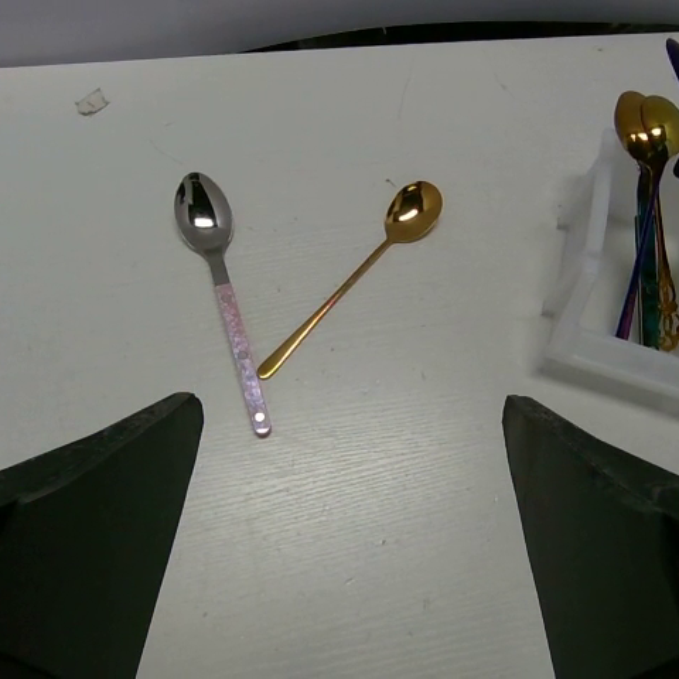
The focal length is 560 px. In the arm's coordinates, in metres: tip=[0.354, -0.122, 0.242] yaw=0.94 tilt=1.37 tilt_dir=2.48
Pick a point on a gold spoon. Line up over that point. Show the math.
Gold spoon: pixel (413, 212)
Going straight down, the gripper lands at: (315, 536)
Error right in the image ≈ 0.065 m
Error up in the image ≈ 0.242 m
Image right, in the arm's axes = (cos(yaw), sin(yaw)) = (cos(0.94), sin(0.94)) = (0.590, 0.808)
Image up, in the arm's axes = (-sin(yaw), cos(yaw)) = (-0.808, 0.590)
Move = error right * image right + error up * image up = 0.065 * (0.590, 0.808) + 0.242 * (-0.808, 0.590) = (-0.157, 0.195) m
Goal = tip + move = (0.354, -0.122) + (-0.157, 0.195) = (0.197, 0.073) m
Length of the move = sqrt((-0.157)^2 + 0.195^2) = 0.250 m
Already lined up (within 0.02 m)? 0.250 >= 0.02, so no
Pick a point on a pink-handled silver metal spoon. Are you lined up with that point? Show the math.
Pink-handled silver metal spoon: pixel (202, 211)
Going straight down, the gripper lands at: (315, 536)
Error right in the image ≈ -0.097 m
Error up in the image ≈ 0.225 m
Image right, in the arm's axes = (cos(yaw), sin(yaw)) = (cos(0.94), sin(0.94)) = (0.590, 0.808)
Image up, in the arm's axes = (-sin(yaw), cos(yaw)) = (-0.808, 0.590)
Move = error right * image right + error up * image up = -0.097 * (0.590, 0.808) + 0.225 * (-0.808, 0.590) = (-0.239, 0.054) m
Goal = tip + move = (0.354, -0.122) + (-0.239, 0.054) = (0.115, -0.068) m
Length of the move = sqrt((-0.239)^2 + 0.054^2) = 0.245 m
Lined up (within 0.02 m)? 0.245 >= 0.02, so no
